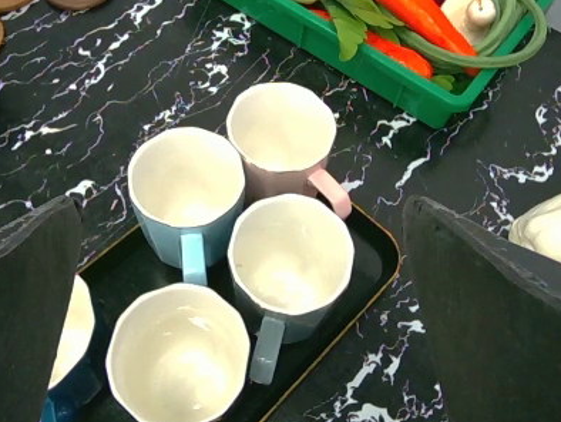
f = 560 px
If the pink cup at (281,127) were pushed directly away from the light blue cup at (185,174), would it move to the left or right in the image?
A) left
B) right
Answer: B) right
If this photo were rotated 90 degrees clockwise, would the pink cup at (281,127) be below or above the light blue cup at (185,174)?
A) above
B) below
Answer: B) below
